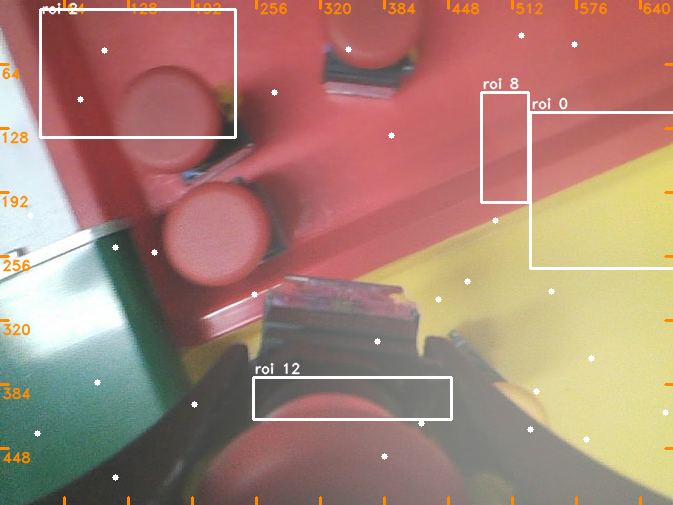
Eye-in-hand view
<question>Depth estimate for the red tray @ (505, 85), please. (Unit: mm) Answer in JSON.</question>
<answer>{"value_mm": 264}</answer>
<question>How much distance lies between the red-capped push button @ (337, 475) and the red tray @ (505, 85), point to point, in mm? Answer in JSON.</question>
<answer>{"value_mm": 243}</answer>
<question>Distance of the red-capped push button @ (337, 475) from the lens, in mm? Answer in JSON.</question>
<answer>{"value_mm": 64}</answer>
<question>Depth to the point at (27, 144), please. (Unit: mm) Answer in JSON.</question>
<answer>{"value_mm": 266}</answer>
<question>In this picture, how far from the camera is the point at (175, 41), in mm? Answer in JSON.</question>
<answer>{"value_mm": 261}</answer>
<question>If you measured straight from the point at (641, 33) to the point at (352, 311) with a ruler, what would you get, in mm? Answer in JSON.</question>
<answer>{"value_mm": 252}</answer>
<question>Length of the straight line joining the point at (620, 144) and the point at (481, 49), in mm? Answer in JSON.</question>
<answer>{"value_mm": 81}</answer>
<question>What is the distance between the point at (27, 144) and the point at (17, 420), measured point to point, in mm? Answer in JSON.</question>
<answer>{"value_mm": 139}</answer>
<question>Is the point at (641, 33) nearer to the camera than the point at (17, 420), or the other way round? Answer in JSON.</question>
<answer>{"value": "point at (17, 420)"}</answer>
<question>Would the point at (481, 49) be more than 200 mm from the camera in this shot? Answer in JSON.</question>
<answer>{"value": true}</answer>
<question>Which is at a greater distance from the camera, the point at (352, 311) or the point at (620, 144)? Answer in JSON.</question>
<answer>{"value": "point at (620, 144)"}</answer>
